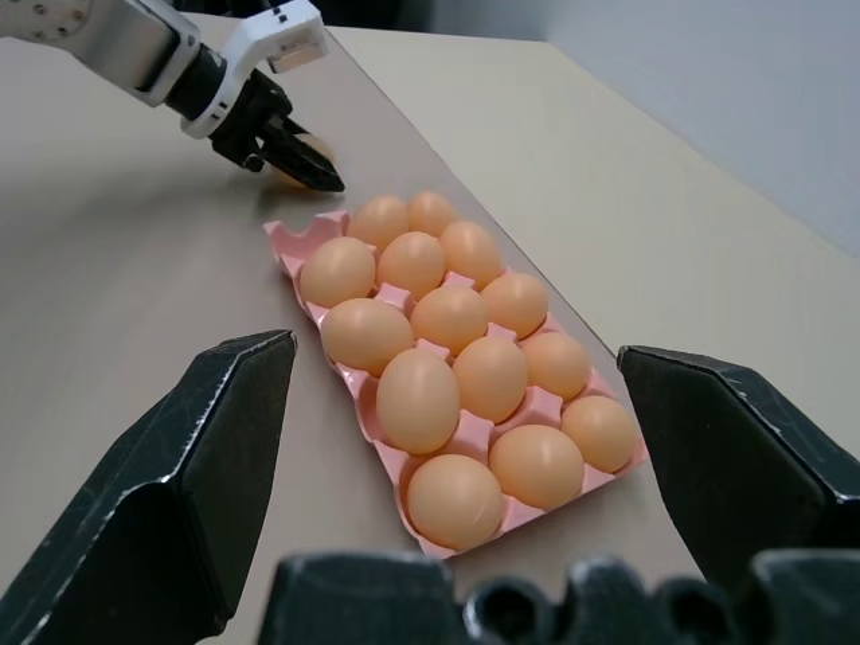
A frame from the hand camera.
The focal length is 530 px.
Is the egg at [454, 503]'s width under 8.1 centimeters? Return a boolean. True
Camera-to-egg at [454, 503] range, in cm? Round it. About 22 centimeters.
